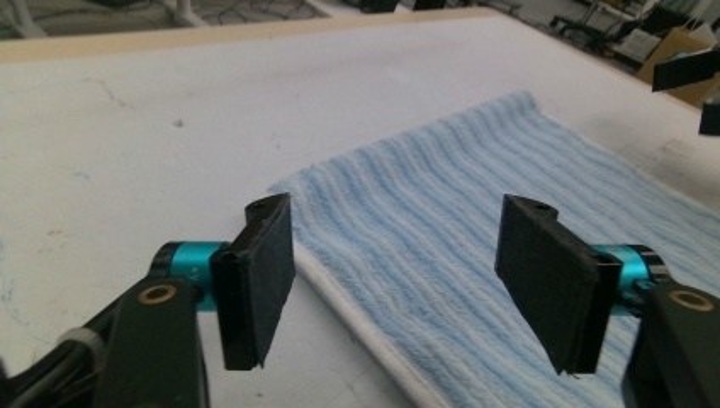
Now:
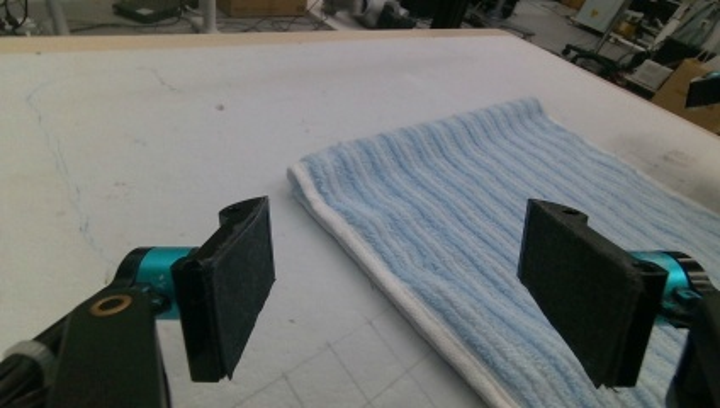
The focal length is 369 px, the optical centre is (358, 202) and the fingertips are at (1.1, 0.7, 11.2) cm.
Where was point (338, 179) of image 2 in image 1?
[312, 209]
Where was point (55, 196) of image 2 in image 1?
out of view
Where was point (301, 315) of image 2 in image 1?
[272, 385]
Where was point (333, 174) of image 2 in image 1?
[306, 204]
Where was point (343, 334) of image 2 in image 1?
[320, 404]
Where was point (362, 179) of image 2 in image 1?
[339, 206]
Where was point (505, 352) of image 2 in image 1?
out of view
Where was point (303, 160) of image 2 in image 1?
[270, 190]
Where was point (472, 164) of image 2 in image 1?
[462, 176]
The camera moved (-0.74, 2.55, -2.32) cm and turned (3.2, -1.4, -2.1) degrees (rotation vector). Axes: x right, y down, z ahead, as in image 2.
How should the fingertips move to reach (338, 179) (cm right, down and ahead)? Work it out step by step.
Same point in image 1: (312, 209)
Lens distortion: small
With the camera's turn undone = (312, 209) rotated by (-3.2, 1.4, 2.1) degrees = (320, 228)
Shift in y = 228 − 179 = 49 px
Pixels from centre = 228 − 202 = 26 px
Depth = (focal length × move down − pixels from centre × move ahead) / shift = (369 × 2.55 − 26 × (-2.32)) / 49 = (940.95 − (-60.32)) / 49 = 1001.27 / 49 = 20.4 cm
Right of the camera = (x − centre x) × depth / focal length = (338 − 358) × 20.4 / 369 = -1.1 cm
Down from the camera = (y − centre y) × depth / focal length = (179 − 202) × 20.4 / 369 = -1.3 cm
Offset = (right, down, depth) − fingertips = (-1.1, -1.3, 20.4) − (1.1, 0.7, 11.2) = (-2.2, -2.0, 9.2) cm
Would the fingertips close on that exact spot? no
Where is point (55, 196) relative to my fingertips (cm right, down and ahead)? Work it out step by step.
Same point in image 1: out of view, so can't triangulate
Depth ≈ 15.8 cm
Right of the camera = (x − centre x) × depth / focal length = (55 − 358) × 15.8 / 369 = -13.0 cm
Down from the camera = (y − centre y) × depth / focal length = (196 − 202) × 15.8 / 369 = -0.3 cm
Offset = (right, down, depth) − fingertips = (-13.0, -0.3, 15.8) − (1.1, 0.7, 11.2) = (-14.1, -1.0, 4.6) cm
Would the fingertips close on that exact spot? no
